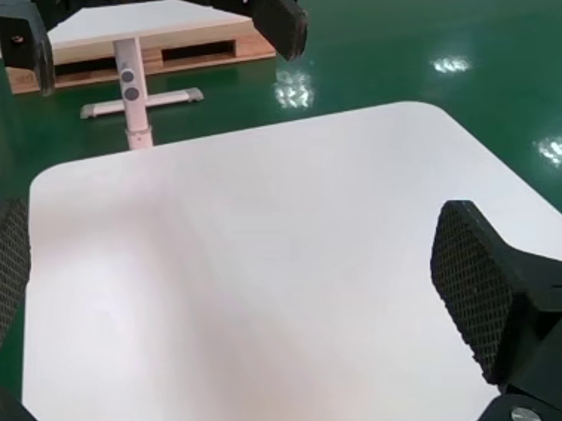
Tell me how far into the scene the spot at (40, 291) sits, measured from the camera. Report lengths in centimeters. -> 61.0 centimetres.
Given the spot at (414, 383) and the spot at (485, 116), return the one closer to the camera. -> The spot at (414, 383).
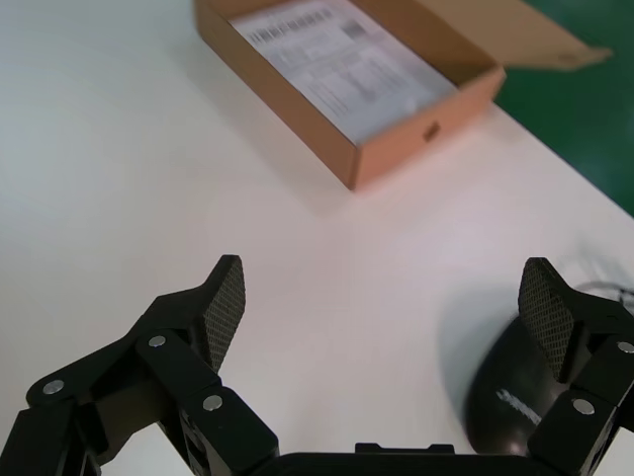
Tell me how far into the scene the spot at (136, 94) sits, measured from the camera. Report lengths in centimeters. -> 41.0 centimetres.
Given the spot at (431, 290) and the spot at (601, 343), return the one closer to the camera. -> The spot at (601, 343).
